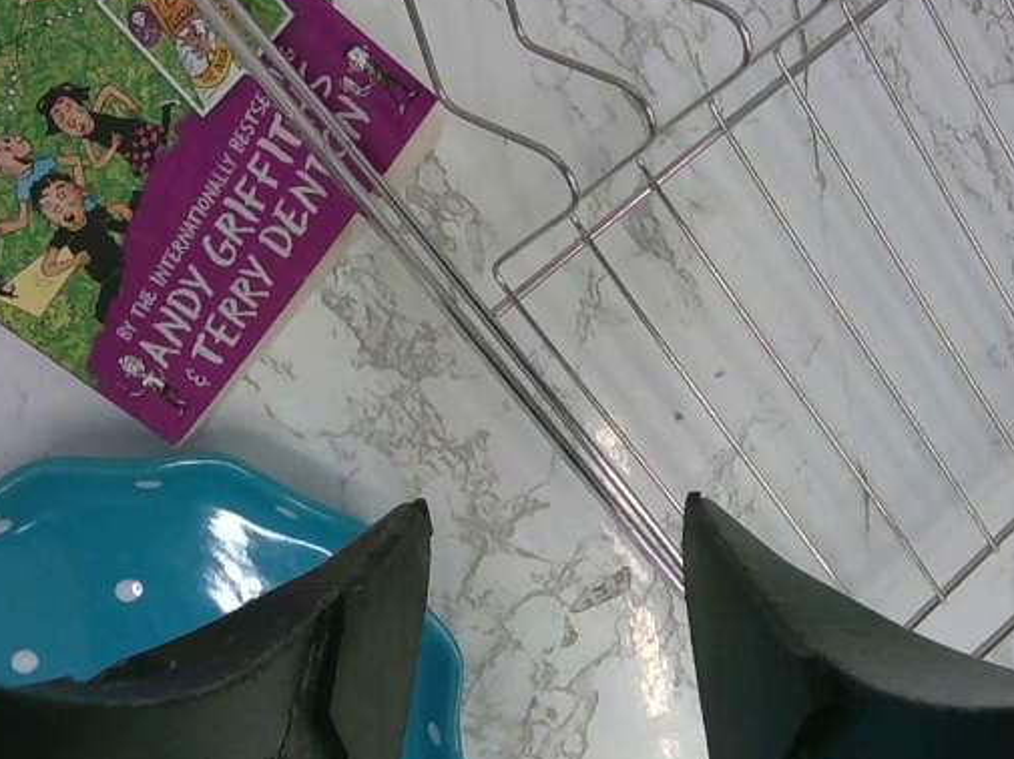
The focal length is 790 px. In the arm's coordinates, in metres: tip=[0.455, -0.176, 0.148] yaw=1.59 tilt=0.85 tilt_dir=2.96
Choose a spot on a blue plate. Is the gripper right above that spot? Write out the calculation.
Blue plate: at (79, 565)
Going straight down, the gripper lands at: (475, 455)
Gap right in the picture ~ -0.127 m
Gap up in the picture ~ -0.031 m
Picture right, in the arm's axes = (cos(yaw), sin(yaw)) = (cos(1.59), sin(1.59)) = (-0.019, 1.000)
Picture up, in the arm's axes = (-sin(yaw), cos(yaw)) = (-1.000, -0.019)
Move = gap right * picture right + gap up * picture up = -0.127 * (-0.019, 1.000) + (-0.031) * (-1.000, -0.019) = (0.033, -0.126) m
Target = tip + move = (0.455, -0.176) + (0.033, -0.126) = (0.488, -0.302) m
Length of the move = sqrt(0.033**2 + (-0.126)**2) = 0.130 m
Lined up (within 0.02 m)? 0.130 >= 0.02, so no
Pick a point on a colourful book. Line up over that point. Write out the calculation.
Colourful book: at (115, 193)
Going straight down, the gripper lands at: (475, 455)
Gap right in the picture ~ -0.104 m
Gap up in the picture ~ 0.080 m
Picture right, in the arm's axes = (cos(yaw), sin(yaw)) = (cos(1.59), sin(1.59)) = (-0.019, 1.000)
Picture up, in the arm's axes = (-sin(yaw), cos(yaw)) = (-1.000, -0.019)
Move = gap right * picture right + gap up * picture up = -0.104 * (-0.019, 1.000) + 0.080 * (-1.000, -0.019) = (-0.078, -0.106) m
Target = tip + move = (0.455, -0.176) + (-0.078, -0.106) = (0.377, -0.282) m
Length of the move = sqrt((-0.078)**2 + (-0.106)**2) = 0.132 m
Lined up already (within 0.02 m)? 0.132 >= 0.02, so no
